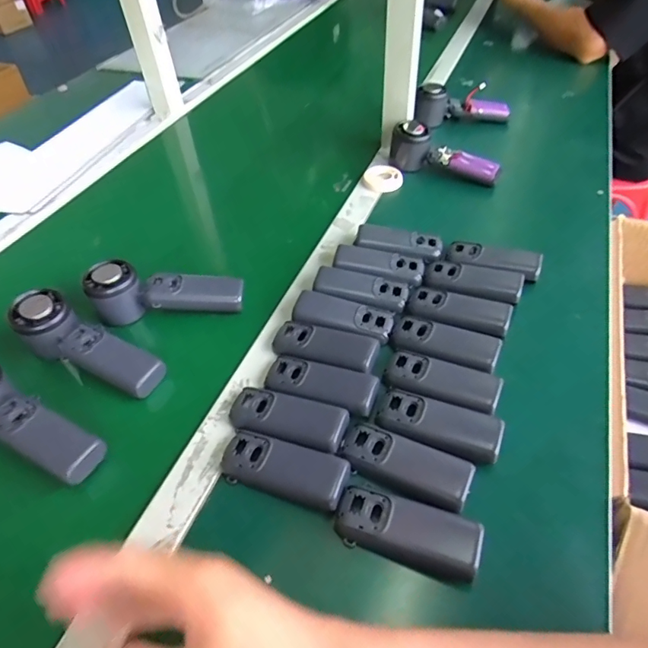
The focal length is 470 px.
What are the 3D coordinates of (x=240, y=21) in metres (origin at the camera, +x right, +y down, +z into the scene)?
(-0.207, -0.752, 1.161)

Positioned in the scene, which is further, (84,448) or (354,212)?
(354,212)

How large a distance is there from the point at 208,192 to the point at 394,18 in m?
0.51

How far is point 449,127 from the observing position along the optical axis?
834mm

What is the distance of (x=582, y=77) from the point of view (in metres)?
0.94

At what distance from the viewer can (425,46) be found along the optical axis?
1.13 m

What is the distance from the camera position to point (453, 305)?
48.7cm

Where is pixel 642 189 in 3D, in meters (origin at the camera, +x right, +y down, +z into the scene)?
(0.797, -0.338, 1.169)

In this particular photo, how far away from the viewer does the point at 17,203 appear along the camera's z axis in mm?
683

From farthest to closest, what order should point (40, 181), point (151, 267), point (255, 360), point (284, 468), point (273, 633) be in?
point (151, 267)
point (40, 181)
point (255, 360)
point (284, 468)
point (273, 633)

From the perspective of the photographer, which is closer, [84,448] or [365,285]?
[84,448]

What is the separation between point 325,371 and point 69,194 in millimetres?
518

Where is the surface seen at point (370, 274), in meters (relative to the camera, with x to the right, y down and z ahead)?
(0.052, -0.056, 0.528)

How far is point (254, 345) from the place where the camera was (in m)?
0.48

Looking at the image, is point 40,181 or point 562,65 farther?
point 562,65

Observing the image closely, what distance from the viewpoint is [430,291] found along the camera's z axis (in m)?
0.51

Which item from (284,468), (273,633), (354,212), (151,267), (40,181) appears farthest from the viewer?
(151,267)

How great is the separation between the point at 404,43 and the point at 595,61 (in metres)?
0.52

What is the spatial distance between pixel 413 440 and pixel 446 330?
0.13 metres

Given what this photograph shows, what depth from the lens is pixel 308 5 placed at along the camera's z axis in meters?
1.27

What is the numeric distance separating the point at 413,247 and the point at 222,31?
905 millimetres

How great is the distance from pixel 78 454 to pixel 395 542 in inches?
10.55

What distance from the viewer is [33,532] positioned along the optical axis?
41.9 centimetres
